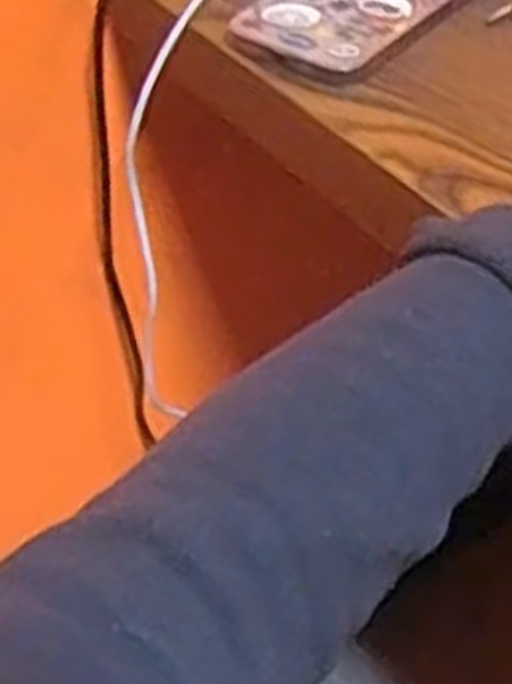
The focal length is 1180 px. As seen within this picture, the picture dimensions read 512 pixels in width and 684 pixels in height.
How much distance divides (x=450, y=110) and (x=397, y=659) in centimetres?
74.8

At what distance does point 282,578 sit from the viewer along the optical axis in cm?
27.6

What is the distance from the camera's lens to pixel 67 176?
2.182 feet

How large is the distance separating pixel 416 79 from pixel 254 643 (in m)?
0.289

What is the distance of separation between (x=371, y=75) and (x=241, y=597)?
0.285m

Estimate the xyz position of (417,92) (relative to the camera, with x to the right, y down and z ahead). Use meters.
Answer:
(0.067, -0.103, 0.480)

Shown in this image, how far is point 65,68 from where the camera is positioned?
0.635m

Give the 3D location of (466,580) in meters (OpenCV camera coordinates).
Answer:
(0.199, 0.224, 1.120)

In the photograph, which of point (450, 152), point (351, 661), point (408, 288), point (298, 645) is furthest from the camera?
point (351, 661)

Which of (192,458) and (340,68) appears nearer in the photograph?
(192,458)

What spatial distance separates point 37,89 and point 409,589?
678 mm

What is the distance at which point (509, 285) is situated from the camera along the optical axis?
327 millimetres

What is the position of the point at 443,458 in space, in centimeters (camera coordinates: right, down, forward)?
(4.9, 3.0, 31.0)

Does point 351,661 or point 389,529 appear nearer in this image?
point 389,529

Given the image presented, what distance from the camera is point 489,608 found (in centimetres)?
110.4

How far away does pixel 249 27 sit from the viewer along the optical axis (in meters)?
0.503

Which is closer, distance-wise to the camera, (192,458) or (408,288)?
(192,458)

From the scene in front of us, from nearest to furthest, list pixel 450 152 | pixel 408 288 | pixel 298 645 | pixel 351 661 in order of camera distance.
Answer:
pixel 298 645, pixel 408 288, pixel 450 152, pixel 351 661

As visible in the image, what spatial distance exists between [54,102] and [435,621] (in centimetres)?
67.4

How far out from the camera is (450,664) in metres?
1.099

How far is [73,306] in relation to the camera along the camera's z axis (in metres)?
0.710

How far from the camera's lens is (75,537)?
0.270 m

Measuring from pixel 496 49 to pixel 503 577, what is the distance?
0.711 metres
